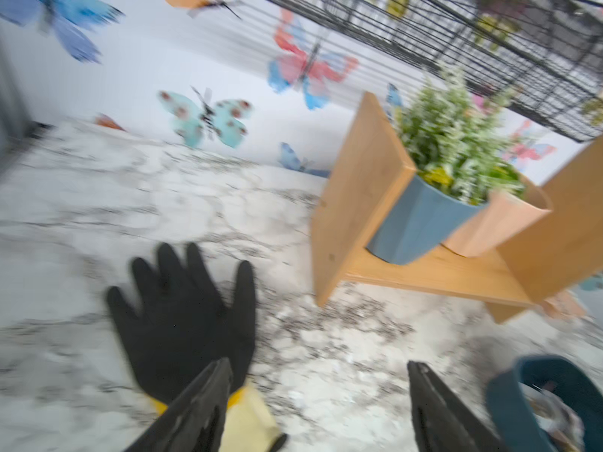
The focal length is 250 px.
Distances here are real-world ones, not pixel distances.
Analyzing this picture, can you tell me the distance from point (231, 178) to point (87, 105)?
240 mm

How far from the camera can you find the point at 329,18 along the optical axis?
384 millimetres

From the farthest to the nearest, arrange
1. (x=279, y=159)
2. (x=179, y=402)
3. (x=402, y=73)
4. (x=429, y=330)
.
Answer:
(x=279, y=159)
(x=402, y=73)
(x=429, y=330)
(x=179, y=402)

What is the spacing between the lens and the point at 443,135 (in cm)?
23.8

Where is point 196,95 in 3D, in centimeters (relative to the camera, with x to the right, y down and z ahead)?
(-17.3, -20.3, 43.7)

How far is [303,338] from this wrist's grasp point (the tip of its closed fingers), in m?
0.234

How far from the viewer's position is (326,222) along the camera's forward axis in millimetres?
353

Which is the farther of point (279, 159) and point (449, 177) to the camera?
point (279, 159)

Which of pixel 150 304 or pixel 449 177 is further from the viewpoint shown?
pixel 150 304

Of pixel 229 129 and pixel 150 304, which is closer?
pixel 150 304

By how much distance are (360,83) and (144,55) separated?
344 mm

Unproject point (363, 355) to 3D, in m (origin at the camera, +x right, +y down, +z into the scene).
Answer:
(0.082, 0.158, 0.323)

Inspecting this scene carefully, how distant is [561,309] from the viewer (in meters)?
0.499

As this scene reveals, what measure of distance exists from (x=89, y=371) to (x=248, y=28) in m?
0.436

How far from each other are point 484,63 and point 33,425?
28.51 inches

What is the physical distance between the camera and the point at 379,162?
237 mm

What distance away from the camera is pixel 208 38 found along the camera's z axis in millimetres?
388

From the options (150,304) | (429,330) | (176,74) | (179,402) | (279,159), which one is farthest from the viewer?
(279,159)

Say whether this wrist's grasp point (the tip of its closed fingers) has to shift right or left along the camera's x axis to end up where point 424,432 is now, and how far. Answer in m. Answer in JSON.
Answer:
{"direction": "right", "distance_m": 0.035}

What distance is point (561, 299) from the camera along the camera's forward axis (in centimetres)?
52.1

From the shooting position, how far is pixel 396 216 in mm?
274

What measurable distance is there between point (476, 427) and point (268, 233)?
0.359m

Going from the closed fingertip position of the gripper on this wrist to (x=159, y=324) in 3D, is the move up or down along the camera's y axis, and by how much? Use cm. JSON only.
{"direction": "down", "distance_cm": 4.0}

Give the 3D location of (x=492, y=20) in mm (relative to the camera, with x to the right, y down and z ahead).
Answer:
(309, -312, 398)

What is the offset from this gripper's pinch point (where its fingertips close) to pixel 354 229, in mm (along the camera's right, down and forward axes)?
(51, -48, 172)

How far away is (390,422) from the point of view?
28.1 cm

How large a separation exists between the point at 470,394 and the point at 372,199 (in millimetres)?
305
